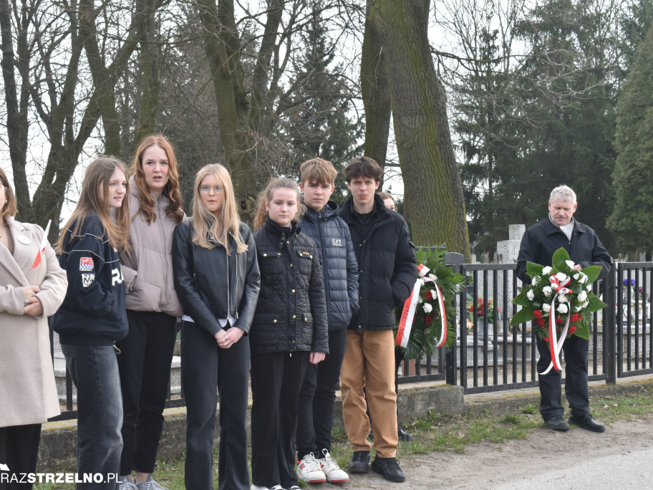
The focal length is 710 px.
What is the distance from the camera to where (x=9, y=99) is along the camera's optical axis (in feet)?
48.9

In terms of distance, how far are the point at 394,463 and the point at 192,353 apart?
179 cm

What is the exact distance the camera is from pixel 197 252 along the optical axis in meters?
4.28

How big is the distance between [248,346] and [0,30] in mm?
10670

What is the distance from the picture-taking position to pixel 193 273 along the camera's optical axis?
4292mm

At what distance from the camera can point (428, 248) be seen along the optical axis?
6.34 metres

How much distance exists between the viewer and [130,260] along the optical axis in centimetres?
429

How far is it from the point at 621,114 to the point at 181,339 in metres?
35.7

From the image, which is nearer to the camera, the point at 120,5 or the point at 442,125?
the point at 442,125

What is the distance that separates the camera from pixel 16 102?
15.1 metres

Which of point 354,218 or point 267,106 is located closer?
point 354,218

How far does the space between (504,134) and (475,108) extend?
71.6ft

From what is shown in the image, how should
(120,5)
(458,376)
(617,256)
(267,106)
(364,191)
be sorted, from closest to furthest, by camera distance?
1. (364,191)
2. (458,376)
3. (120,5)
4. (267,106)
5. (617,256)

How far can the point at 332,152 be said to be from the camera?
2270 centimetres

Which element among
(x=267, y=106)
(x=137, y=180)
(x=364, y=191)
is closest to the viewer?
(x=137, y=180)

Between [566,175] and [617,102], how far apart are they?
4607mm

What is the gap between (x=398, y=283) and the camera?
17.3 ft

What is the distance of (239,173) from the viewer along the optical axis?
43.3 ft

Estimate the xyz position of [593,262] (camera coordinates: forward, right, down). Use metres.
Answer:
(6.72, 2.52, 0.17)

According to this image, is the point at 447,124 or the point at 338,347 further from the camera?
the point at 447,124

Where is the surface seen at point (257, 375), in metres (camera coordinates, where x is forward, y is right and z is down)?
(4.54, -0.44, 0.82)

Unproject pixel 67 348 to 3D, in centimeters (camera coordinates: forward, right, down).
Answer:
(392, -141, 56)

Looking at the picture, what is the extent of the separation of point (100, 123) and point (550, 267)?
13.4 m
